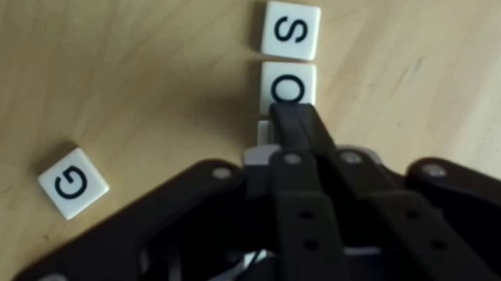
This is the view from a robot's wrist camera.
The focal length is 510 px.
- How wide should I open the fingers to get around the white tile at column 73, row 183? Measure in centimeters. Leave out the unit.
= 1.9
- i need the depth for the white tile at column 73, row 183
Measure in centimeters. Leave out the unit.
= 17.5
